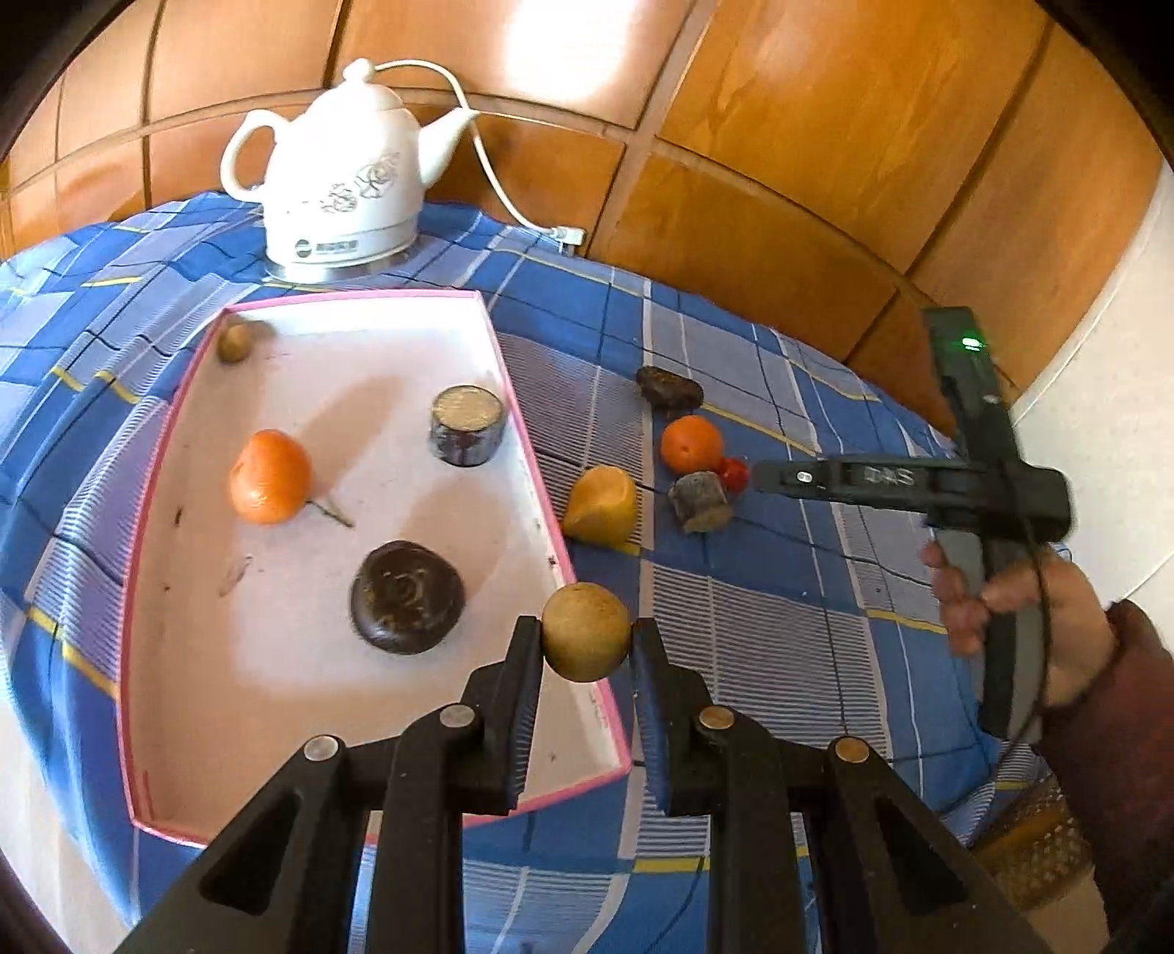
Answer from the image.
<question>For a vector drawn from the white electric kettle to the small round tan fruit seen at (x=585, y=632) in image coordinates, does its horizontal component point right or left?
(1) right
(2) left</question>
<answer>(1) right</answer>
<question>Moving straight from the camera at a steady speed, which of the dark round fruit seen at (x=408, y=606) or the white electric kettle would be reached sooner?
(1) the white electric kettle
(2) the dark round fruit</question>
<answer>(2) the dark round fruit</answer>
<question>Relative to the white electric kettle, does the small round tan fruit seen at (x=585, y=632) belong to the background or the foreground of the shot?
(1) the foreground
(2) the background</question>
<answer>(1) the foreground</answer>
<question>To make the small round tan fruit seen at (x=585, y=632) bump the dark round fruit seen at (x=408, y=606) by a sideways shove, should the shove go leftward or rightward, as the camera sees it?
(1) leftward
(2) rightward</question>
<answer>(1) leftward</answer>
